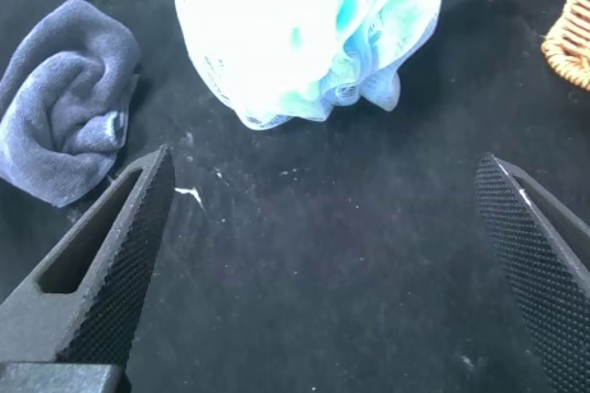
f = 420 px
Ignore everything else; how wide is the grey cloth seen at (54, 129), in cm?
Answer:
8.8 centimeters
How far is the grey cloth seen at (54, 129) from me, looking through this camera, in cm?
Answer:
26.2 centimeters
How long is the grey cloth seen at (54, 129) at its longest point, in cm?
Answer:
12.6 centimeters
